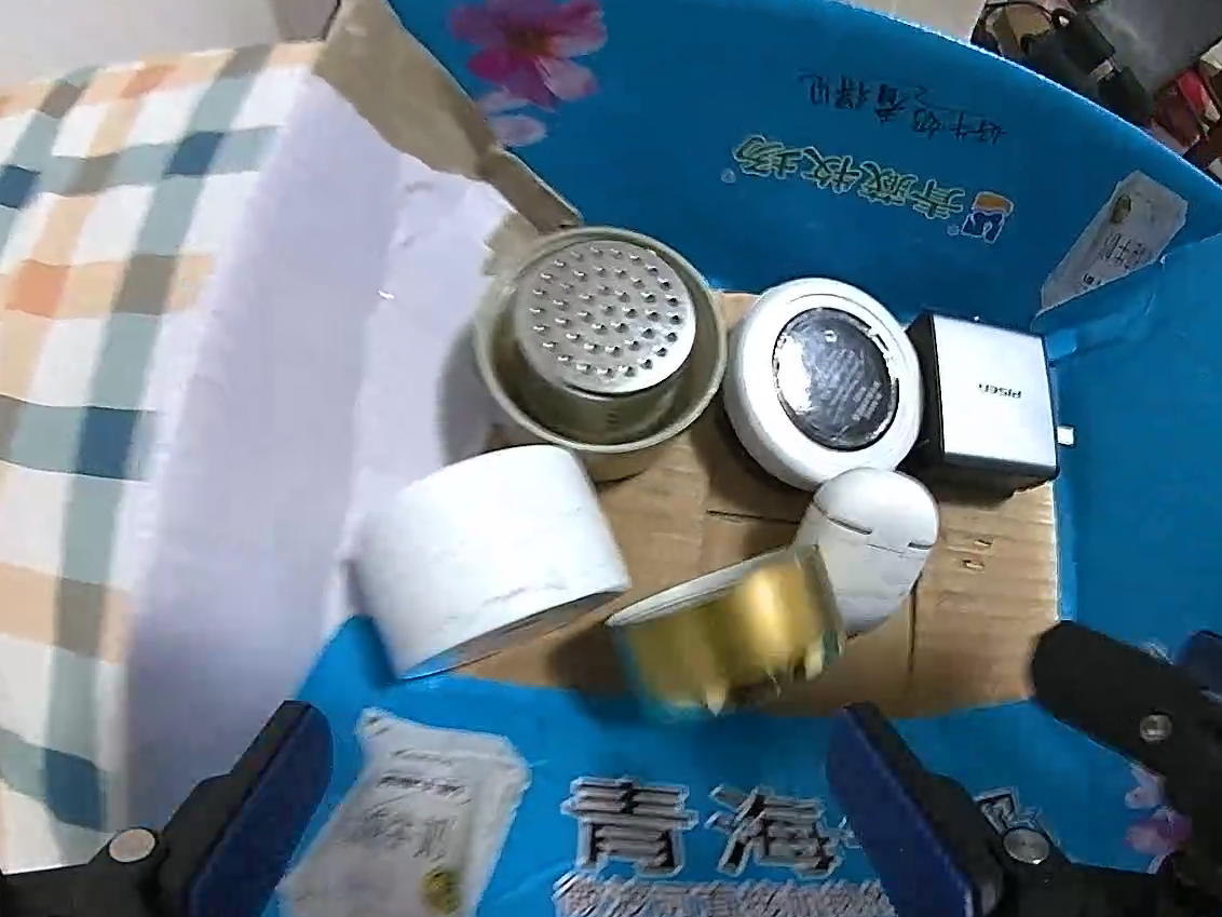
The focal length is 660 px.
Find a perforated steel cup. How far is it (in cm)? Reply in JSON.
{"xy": [602, 318], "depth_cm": 20.1}
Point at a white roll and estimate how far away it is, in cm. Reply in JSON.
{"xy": [501, 547], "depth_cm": 18.0}
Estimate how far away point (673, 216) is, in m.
0.229
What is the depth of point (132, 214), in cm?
24.5
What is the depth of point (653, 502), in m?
0.230
